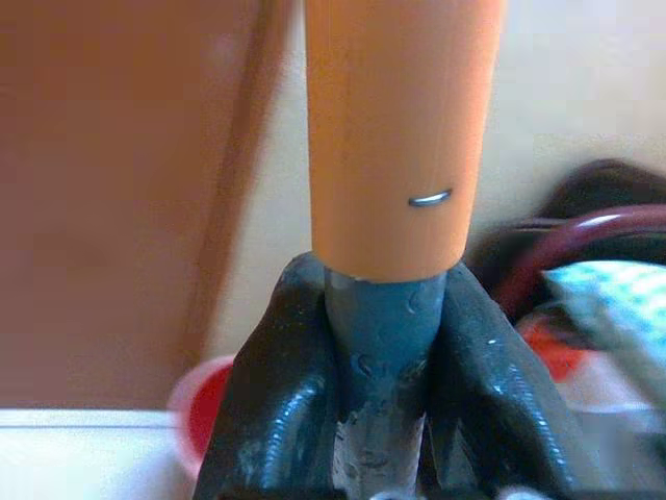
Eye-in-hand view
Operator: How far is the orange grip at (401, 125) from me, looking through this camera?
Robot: 0.053 meters.
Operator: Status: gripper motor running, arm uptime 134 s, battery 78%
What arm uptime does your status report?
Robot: My status reports an arm uptime of 134 s.
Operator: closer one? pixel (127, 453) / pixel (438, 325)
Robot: Pixel (438, 325).
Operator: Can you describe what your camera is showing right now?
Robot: I'm holding an upright rod with an orange upper part and a dark grey lower part between two black gripper fingers. Behind it is a blurry background with a brown panel and a pale wall on the left, and a round red object with a pinkish rim below. On the right are some dark items, a curved dark red bar and a light blue patterned object.
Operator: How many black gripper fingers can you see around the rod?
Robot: Two fingers.
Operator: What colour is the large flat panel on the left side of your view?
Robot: The panel on the left is brown.
